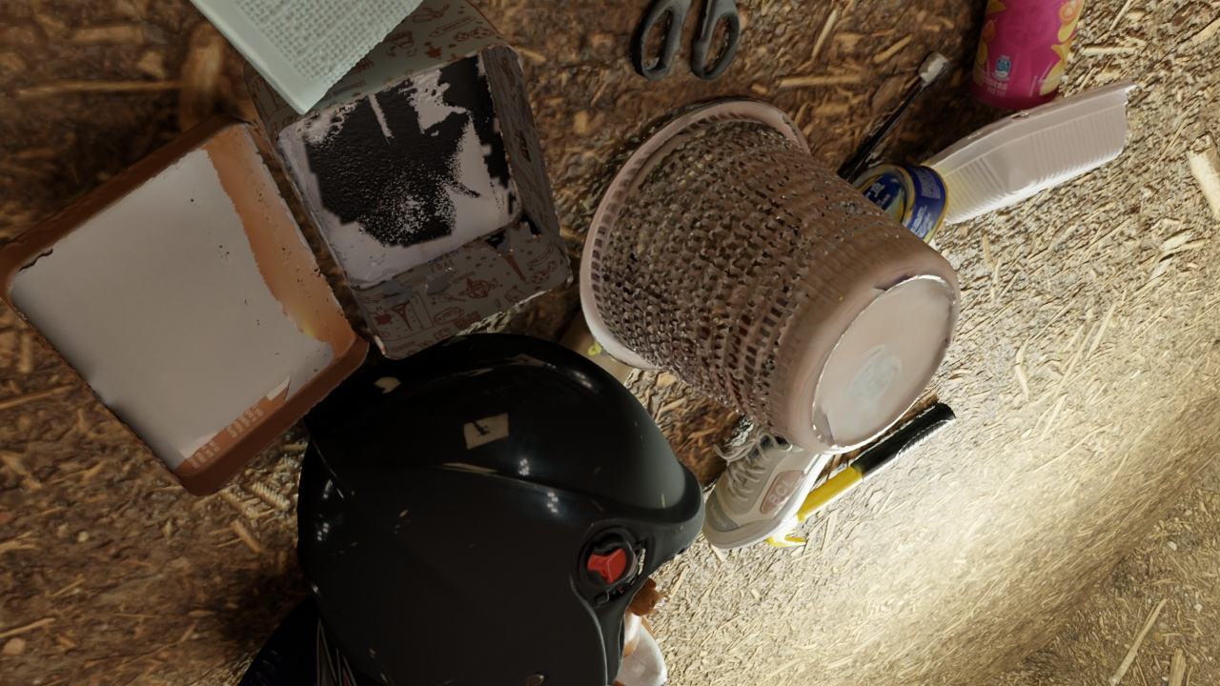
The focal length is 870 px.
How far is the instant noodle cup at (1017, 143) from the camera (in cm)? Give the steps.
Edges: (926, 161), (1131, 88)
Physical span ≈ 18.7 cm
Apparent span = √((1131 - 926)² + (161 - 88)²) = 218 px
Depth = focal length · physical span / apparent span = 870 · 18.7 / 218 = 74.6 cm
